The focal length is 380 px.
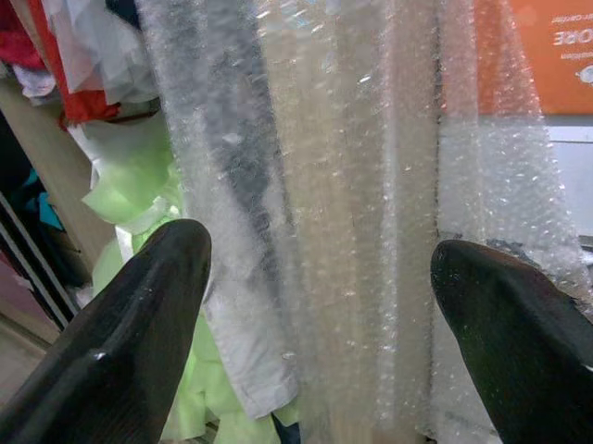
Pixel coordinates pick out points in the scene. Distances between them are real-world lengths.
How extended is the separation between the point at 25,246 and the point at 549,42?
1017 mm

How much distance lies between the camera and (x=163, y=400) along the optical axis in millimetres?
71

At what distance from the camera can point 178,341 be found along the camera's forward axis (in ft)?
0.255

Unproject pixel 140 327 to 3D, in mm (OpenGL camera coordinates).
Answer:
(-26, -17, -61)

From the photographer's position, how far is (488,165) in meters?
0.374

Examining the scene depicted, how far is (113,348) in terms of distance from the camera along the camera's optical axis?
56 millimetres

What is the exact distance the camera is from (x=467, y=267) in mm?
86

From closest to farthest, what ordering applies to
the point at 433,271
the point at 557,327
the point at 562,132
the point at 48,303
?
the point at 557,327 < the point at 433,271 < the point at 562,132 < the point at 48,303

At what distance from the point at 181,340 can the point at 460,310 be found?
0.209ft

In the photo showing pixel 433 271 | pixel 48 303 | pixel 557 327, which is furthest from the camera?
pixel 48 303

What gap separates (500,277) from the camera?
0.073 m

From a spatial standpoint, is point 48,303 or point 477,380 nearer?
point 477,380

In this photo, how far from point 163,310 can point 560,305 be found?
6.8 centimetres

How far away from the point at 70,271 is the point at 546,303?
3.375ft

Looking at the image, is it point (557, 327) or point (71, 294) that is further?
point (71, 294)

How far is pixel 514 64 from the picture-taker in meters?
0.343

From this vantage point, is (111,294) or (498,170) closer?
(111,294)

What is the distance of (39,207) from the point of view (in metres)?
0.842

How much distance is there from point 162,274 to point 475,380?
70mm

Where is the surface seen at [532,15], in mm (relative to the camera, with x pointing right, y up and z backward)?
(200, 178, -325)

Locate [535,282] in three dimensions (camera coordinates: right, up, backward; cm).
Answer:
(4.3, -1.1, -6.9)

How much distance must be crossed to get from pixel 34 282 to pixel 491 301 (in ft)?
3.412

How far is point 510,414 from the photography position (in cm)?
6.9
